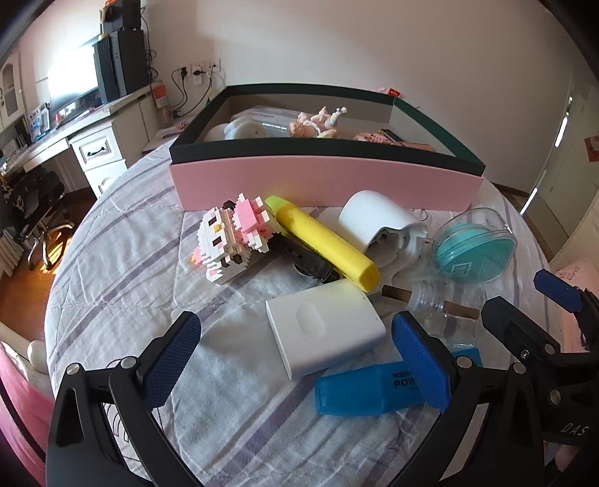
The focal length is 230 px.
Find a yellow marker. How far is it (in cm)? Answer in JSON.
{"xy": [322, 244], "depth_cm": 11.4}
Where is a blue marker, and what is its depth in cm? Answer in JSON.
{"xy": [359, 393], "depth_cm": 8.3}
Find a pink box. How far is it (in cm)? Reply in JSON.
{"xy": [322, 184], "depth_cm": 16.9}
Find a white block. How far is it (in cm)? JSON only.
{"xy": [326, 333], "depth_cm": 9.7}
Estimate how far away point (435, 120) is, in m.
1.237
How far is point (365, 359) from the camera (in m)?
0.107
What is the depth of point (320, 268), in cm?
11.7
